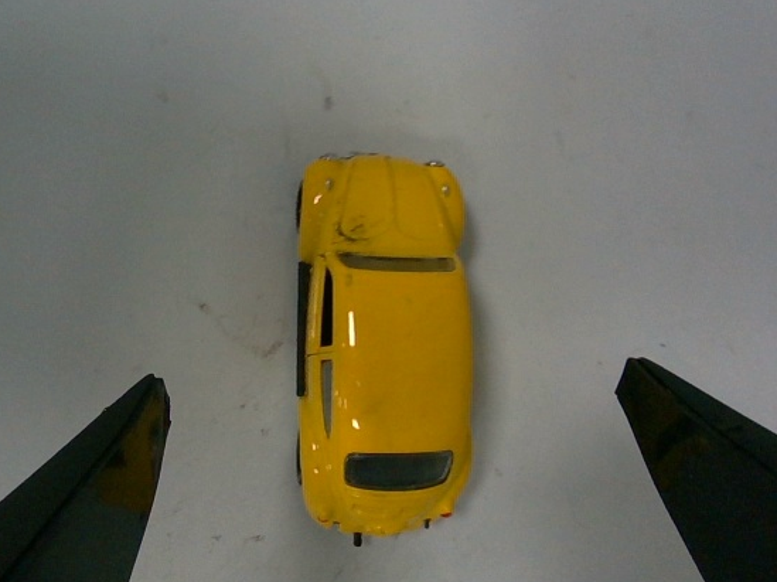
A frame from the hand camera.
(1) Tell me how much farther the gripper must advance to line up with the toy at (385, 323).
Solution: 33 mm.
